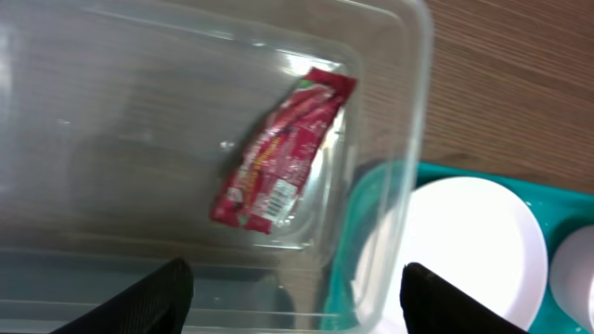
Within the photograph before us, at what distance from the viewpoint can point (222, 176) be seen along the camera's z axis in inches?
9.53

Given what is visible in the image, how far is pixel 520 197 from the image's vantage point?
28.9 centimetres

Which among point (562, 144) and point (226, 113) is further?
point (562, 144)

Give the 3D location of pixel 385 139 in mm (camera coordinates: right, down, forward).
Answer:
(76, -25, 261)

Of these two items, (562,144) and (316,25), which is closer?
(316,25)

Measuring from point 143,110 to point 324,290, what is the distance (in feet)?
0.684

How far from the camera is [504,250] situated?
286mm

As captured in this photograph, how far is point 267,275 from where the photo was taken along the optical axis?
257mm

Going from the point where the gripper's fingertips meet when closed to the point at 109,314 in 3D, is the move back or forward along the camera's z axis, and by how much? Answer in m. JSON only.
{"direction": "back", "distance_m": 0.036}

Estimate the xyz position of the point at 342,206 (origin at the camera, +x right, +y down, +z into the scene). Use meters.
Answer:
(0.037, 0.032, 0.253)

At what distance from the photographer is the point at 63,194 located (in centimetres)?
22.4

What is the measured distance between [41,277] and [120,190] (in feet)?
0.292

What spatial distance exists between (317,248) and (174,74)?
0.181 m

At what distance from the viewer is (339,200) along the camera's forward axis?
25.3 cm

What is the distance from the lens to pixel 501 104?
27.9 cm

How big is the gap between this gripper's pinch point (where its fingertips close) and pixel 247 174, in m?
0.130

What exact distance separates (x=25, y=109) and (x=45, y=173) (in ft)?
0.154

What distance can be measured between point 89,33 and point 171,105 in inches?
2.92

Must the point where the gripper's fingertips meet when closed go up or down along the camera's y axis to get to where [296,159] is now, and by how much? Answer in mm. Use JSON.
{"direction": "up", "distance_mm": 40}

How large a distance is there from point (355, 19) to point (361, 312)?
0.218 meters

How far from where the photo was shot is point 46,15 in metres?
0.210

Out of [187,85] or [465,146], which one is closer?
[187,85]

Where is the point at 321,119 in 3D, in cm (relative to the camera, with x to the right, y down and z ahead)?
(1.7, -3.6, 22.0)

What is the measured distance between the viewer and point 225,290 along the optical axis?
25.3 centimetres

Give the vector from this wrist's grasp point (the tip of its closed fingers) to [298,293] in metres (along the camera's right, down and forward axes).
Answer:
(0.001, 0.077, 0.170)
